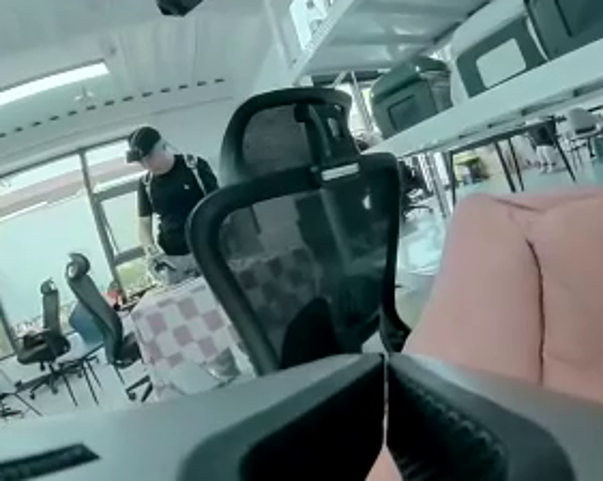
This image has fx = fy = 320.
Depth estimate for the spot at column 131, row 387, please. I need it in m.
Answer:
~2.71 m.
Guess how far the spot at column 121, row 331 is from the lens. I need it in m.
Answer:
~2.34 m.
What's the range from the camera to the spot at column 91, row 149? I need it in m.
Answer:
~4.14 m.
I need the actual distance from the spot at column 131, row 387 to the spot at column 121, row 331, not the on-screen one. I need it in m.
Answer:
~0.72 m.
Distance of the spot at column 563, row 295 from the lens? I need it in m.
Answer:
~0.29 m.
For this image, determine the depth of the spot at column 563, row 385. I need it in m.
Answer:
~0.29 m.
Ranking the spot at column 179, row 97 and the spot at column 325, row 144 by distance from the camera, which comes out farther?
Answer:
The spot at column 179, row 97.
